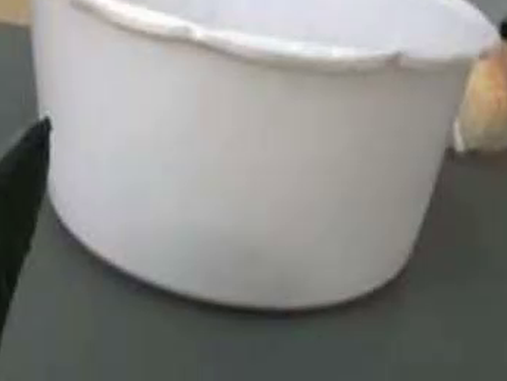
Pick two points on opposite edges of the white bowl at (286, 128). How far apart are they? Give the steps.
Actual size: about 17.2 cm
Opposite edges: (35, 72), (441, 164)
Size in pixels = sqrt((441 - 35)^2 + (164 - 72)^2) = 416 px
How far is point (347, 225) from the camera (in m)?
0.280
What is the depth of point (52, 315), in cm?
27.0
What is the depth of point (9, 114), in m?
0.415
